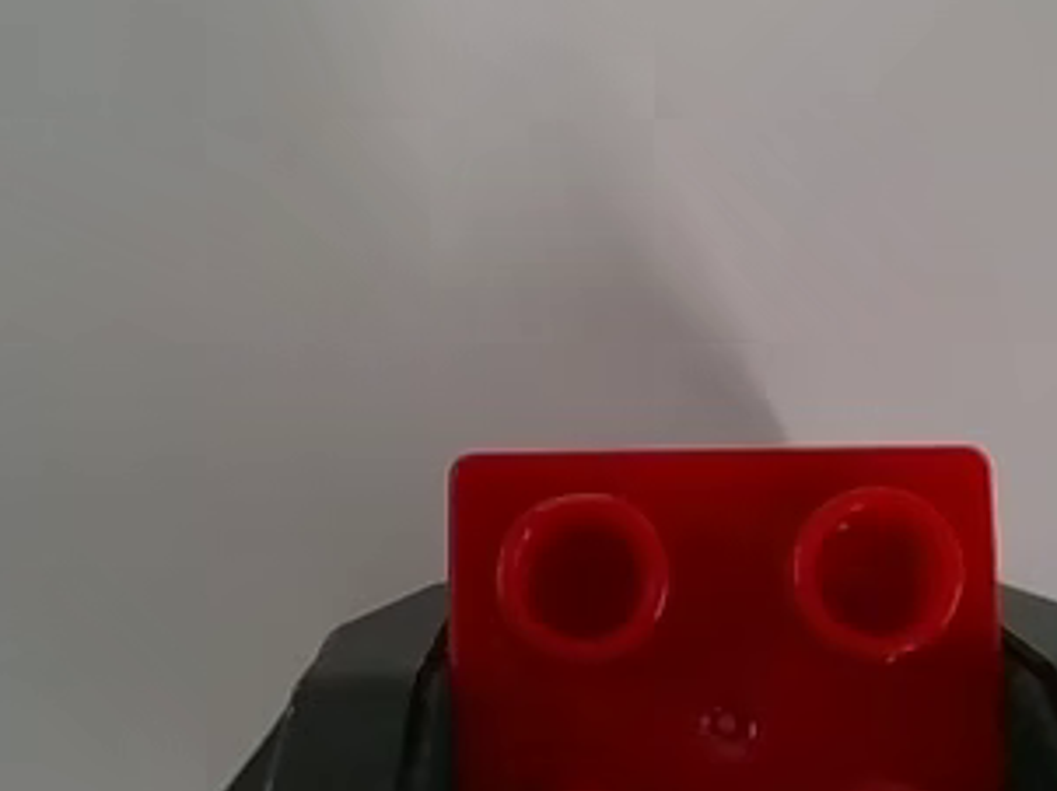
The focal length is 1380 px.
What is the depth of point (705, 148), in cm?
12.6
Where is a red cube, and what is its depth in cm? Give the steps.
Position in the image: (729, 666)
Edge pixels: (455, 736), (1000, 723)
Apparent span = √((1000 - 455)² + (736 - 723)²) = 545 px
Real span ≈ 3.1 cm
Distance from the camera = focal length · real span / apparent span = 1380 · 3.1 / 545 = 7.8 cm
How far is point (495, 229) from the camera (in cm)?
12.4
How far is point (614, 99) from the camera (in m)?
0.127
